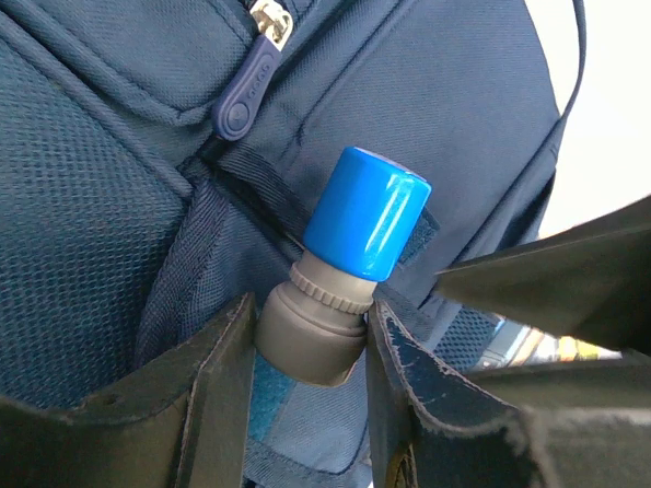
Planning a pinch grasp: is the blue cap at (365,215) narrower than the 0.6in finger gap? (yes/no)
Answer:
No
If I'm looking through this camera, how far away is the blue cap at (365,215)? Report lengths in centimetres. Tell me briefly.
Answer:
The camera sees the blue cap at (365,215) at a depth of 12.5cm.
